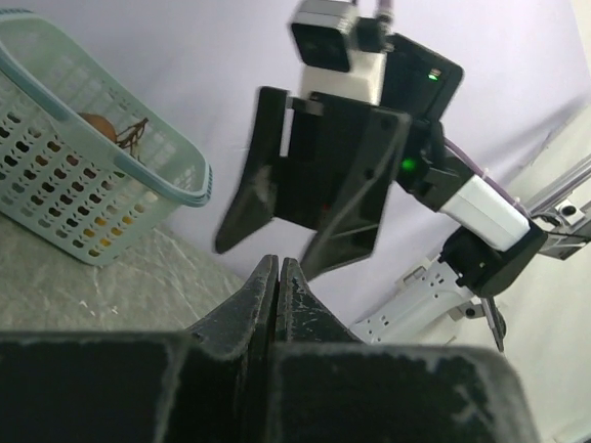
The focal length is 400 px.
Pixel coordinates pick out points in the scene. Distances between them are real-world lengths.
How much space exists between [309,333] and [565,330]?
1.860 m

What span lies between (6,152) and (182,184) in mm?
223

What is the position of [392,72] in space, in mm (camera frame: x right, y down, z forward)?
(78, -120, 319)

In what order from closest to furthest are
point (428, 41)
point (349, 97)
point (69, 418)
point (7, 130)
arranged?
point (69, 418)
point (349, 97)
point (7, 130)
point (428, 41)

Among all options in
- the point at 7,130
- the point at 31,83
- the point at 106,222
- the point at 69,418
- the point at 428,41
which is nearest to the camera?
the point at 69,418

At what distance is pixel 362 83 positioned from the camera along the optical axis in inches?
10.82

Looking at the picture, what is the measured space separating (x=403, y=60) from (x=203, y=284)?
1.727 feet

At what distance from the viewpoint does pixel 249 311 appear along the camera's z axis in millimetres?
93

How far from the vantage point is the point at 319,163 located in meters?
0.292

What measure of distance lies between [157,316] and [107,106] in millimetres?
309

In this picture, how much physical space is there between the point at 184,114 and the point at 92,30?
0.603ft

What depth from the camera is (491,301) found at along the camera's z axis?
2.831ft

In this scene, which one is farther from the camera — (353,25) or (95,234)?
(95,234)

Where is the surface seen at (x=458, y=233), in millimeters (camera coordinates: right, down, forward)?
(238, 18, 583)

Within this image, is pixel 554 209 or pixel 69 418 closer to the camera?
pixel 69 418

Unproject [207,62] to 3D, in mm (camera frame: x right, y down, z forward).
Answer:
(-147, -266, 665)

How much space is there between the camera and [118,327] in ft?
1.608

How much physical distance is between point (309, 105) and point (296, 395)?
0.272 meters

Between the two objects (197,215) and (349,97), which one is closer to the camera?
(349,97)

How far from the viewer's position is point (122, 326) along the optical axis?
0.497 meters

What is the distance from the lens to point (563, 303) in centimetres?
144.7

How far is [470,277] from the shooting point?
559 millimetres

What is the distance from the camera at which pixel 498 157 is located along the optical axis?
0.930 m
